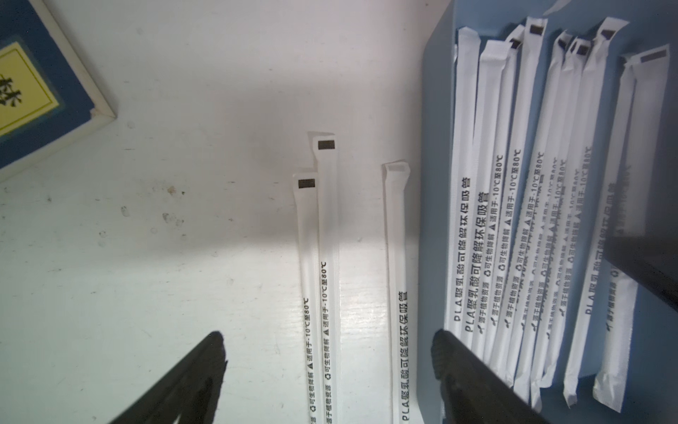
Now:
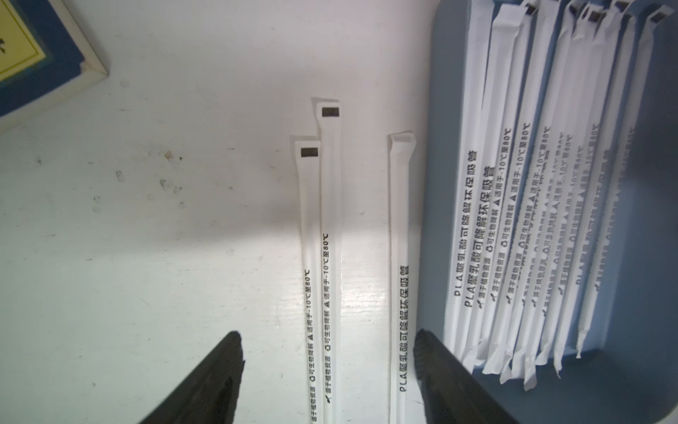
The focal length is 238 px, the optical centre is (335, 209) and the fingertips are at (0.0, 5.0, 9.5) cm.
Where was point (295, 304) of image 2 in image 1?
[295, 333]
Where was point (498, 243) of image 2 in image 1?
[496, 267]
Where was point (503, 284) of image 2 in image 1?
[501, 308]
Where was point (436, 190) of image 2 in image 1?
[431, 217]
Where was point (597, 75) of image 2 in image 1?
[589, 101]
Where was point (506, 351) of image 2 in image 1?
[506, 377]
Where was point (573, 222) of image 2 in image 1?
[571, 243]
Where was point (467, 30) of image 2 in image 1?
[454, 63]
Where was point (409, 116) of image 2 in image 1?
[402, 147]
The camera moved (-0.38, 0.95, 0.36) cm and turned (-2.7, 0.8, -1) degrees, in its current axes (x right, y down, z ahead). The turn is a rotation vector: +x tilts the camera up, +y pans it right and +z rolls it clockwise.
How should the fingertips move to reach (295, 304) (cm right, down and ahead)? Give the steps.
Match in image 1: (295, 333)
Lens distortion: small, but non-square pixels can throw off triangulation
Estimated depth: about 15.4 cm
Right of the camera: about -2.6 cm
Down from the camera: about 5.8 cm
From the fingertips = (right, down, depth) - fingertips = (-2.6, 5.8, 15.4) - (0.0, 5.0, 9.5) = (-2.6, 0.8, 5.9) cm
Between the fingers? no
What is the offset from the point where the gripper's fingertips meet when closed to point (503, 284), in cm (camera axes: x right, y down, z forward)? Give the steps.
Match in image 1: (501, 308)
Lens distortion: small, but non-square pixels can throw off triangulation
Estimated depth: about 16.5 cm
Right of the camera: about 11.7 cm
Down from the camera: about 4.9 cm
From the fingertips = (right, down, depth) - fingertips = (11.7, 4.9, 16.5) - (0.0, 5.0, 9.5) = (11.7, -0.1, 7.0) cm
Between the fingers? no
